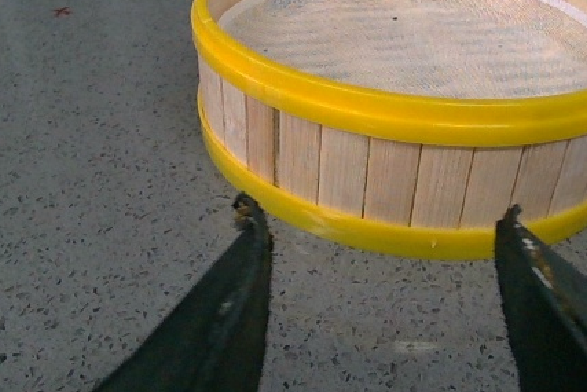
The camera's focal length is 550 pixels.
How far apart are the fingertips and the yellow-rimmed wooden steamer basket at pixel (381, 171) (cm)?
Around 8.7 centimetres to the yellow-rimmed wooden steamer basket.
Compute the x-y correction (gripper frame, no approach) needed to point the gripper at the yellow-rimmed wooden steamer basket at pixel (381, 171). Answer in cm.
You'd move 1.0 centimetres to the right and 4.0 centimetres down.
